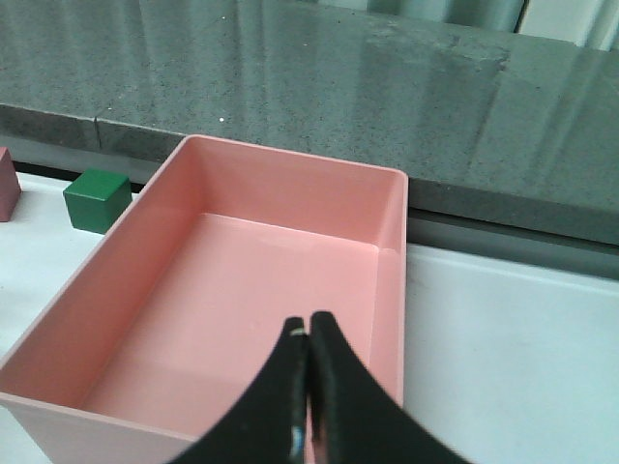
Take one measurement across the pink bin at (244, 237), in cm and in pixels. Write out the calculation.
Real size ~ 24.5 cm
Edge pixels: (56, 298), (404, 305)
Size in pixels = sqrt((404 - 56)**2 + (305 - 298)**2) = 348 px
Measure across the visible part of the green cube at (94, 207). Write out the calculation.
Real size ~ 6.7 cm
Edge pixels: (90, 230), (102, 170)
Size in pixels = sqrt((102 - 90)**2 + (230 - 170)**2) = 61 px
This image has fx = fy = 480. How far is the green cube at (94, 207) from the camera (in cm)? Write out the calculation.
Depth = focal length * real size / size in pixels = 480 * 6.7 / 61 = 52.7 cm
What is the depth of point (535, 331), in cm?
48.3
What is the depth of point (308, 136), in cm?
55.3
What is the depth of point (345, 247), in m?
0.54
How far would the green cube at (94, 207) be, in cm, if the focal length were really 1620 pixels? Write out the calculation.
Depth = focal length * real size / size in pixels = 1620 * 6.7 / 61 = 177.9 cm
